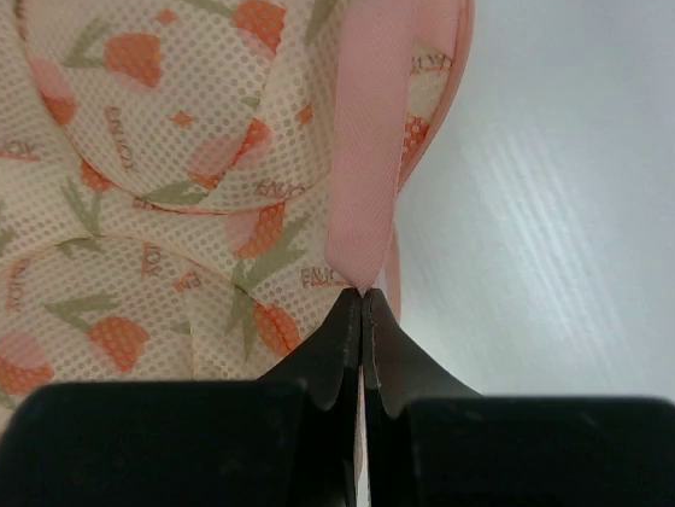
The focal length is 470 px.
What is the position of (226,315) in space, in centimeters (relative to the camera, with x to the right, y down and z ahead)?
(-4.1, 2.3, 17.8)

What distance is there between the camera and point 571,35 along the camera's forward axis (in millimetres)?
186

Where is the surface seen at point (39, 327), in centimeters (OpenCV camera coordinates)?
(-11.2, 2.8, 18.1)

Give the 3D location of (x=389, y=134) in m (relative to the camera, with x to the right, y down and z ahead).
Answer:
(0.017, -0.037, 0.147)

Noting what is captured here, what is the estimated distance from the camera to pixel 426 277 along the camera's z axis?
20.2 cm

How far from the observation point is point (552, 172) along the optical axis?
195mm

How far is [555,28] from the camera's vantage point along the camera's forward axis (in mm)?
186

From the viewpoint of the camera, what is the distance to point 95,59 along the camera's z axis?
16.5cm

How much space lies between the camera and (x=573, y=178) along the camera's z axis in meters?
0.20

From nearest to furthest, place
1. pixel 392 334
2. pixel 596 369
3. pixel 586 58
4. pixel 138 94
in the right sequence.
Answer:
pixel 392 334
pixel 138 94
pixel 586 58
pixel 596 369

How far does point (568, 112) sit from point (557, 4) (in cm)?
4.4

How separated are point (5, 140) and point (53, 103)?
23 mm

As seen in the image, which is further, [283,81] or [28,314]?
[28,314]

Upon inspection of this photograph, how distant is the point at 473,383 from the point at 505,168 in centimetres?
9.6

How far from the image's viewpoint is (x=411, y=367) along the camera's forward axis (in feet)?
0.28

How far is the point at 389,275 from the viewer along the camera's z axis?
19.9cm

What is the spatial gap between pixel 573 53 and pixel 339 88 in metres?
0.11

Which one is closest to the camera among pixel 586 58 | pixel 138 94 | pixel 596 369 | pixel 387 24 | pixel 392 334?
pixel 392 334

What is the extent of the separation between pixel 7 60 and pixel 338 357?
172mm

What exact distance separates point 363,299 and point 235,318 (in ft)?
0.21

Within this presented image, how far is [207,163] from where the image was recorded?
0.558 feet

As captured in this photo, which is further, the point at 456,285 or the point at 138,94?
the point at 456,285
